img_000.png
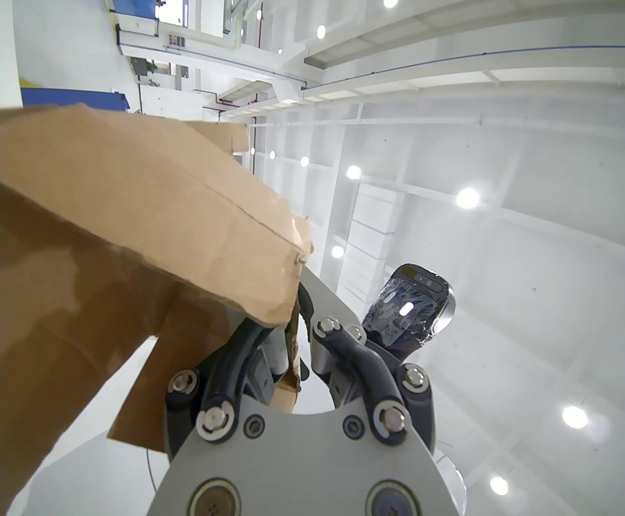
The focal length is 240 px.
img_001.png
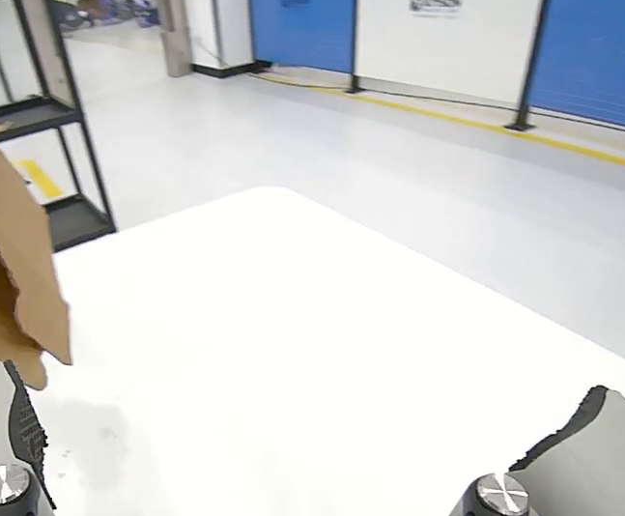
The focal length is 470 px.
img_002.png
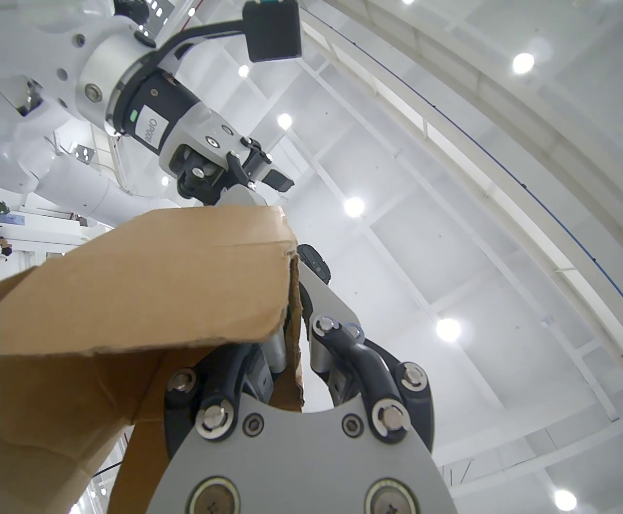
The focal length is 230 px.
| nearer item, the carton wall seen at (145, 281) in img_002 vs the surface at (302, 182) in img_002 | The carton wall seen at (145, 281) in img_002. |
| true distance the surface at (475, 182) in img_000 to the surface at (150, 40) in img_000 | 7.21 meters. |
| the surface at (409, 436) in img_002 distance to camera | 0.06 meters. |
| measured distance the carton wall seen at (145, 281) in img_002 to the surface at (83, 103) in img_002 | 0.16 meters. |
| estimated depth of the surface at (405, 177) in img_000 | 5.34 meters. |
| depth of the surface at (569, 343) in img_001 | 0.43 meters. |
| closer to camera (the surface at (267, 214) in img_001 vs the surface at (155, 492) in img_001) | The surface at (155, 492) in img_001. |
